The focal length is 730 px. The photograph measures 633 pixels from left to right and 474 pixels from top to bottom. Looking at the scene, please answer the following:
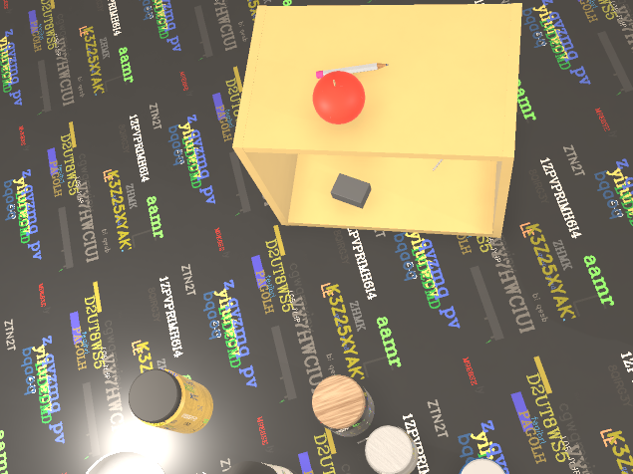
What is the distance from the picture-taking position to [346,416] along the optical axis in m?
0.990

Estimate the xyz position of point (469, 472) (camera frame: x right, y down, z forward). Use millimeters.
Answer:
(197, 305, 941)

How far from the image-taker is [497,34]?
3.086ft

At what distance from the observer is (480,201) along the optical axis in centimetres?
115.9

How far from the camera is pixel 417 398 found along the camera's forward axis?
42.80 inches

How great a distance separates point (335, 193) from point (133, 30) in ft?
1.831

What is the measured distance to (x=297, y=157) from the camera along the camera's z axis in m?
1.244

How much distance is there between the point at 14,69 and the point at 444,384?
3.345 feet

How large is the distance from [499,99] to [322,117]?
22.0 cm

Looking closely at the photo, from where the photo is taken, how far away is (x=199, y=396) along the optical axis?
1078 mm

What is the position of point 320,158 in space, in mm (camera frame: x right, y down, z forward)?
(7, -132, 1236)

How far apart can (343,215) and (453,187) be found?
18.1 cm

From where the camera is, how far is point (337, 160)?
1.229m

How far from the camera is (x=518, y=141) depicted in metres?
1.196

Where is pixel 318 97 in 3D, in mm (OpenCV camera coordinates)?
(2, -171, 897)

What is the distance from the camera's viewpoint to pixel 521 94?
1.224 metres
